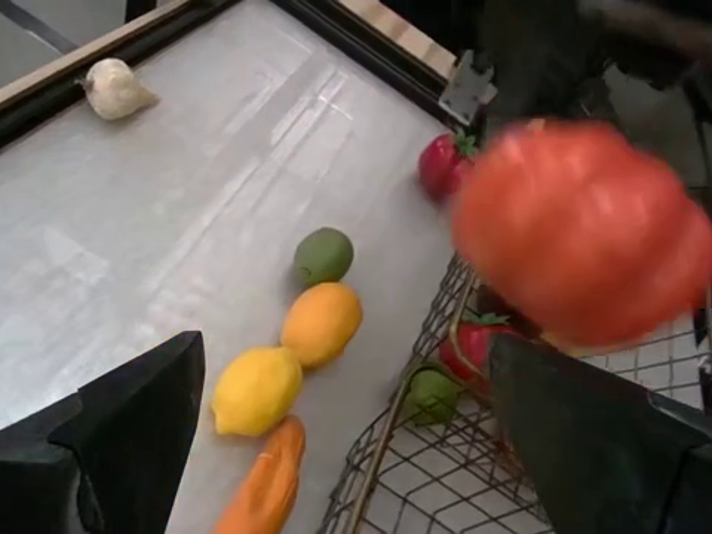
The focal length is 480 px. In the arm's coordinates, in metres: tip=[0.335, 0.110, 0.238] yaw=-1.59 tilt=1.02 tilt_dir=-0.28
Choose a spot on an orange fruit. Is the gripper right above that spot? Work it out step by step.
Orange fruit: pixel (321, 322)
Spot straight below the gripper: (163, 516)
Offset right in the picture ≈ 0.086 m
Offset up in the picture ≈ 0.129 m
Picture right, in the arm's axes = (cos(yaw), sin(yaw)) = (cos(-1.59), sin(-1.59)) = (-0.019, -1.000)
Picture up, in the arm's axes = (-sin(yaw), cos(yaw)) = (1.000, -0.019)
Move = offset right · picture right + offset up · picture up = 0.086 · (-0.019, -1.000) + 0.129 · (1.000, -0.019) = (0.127, -0.088) m
Target = tip + move = (0.335, 0.110) + (0.127, -0.088) = (0.462, 0.022) m
Length of the move = √(0.127² + (-0.088)²) = 0.155 m
Lined up (within 0.02 m)? 0.155 ≥ 0.02, so no
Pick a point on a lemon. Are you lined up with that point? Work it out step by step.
Lemon: pixel (257, 389)
Spot straight below the gripper: (163, 516)
Offset right in the picture ≈ 0.042 m
Offset up in the picture ≈ 0.072 m
Picture right, in the arm's axes = (cos(yaw), sin(yaw)) = (cos(-1.59), sin(-1.59)) = (-0.019, -1.000)
Picture up, in the arm's axes = (-sin(yaw), cos(yaw)) = (1.000, -0.019)
Move = offset right · picture right + offset up · picture up = 0.042 · (-0.019, -1.000) + 0.072 · (1.000, -0.019) = (0.071, -0.043) m
Target = tip + move = (0.335, 0.110) + (0.071, -0.043) = (0.406, 0.067) m
Length of the move = √(0.071² + (-0.043)²) = 0.083 m
Lined up (within 0.02 m)? 0.083 ≥ 0.02, so no
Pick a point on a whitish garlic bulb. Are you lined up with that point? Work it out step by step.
Whitish garlic bulb: pixel (119, 89)
Spot straight below the gripper: (163, 516)
Offset right in the picture ≈ -0.099 m
Offset up in the picture ≈ 0.315 m
Picture right, in the arm's axes = (cos(yaw), sin(yaw)) = (cos(-1.59), sin(-1.59)) = (-0.019, -1.000)
Picture up, in the arm's axes = (-sin(yaw), cos(yaw)) = (1.000, -0.019)
Move = offset right · picture right + offset up · picture up = -0.099 · (-0.019, -1.000) + 0.315 · (1.000, -0.019) = (0.317, 0.093) m
Target = tip + move = (0.335, 0.110) + (0.317, 0.093) = (0.652, 0.203) m
Length of the move = √(0.317² + 0.093²) = 0.330 m
Lined up (within 0.02 m)? 0.330 ≥ 0.02, so no
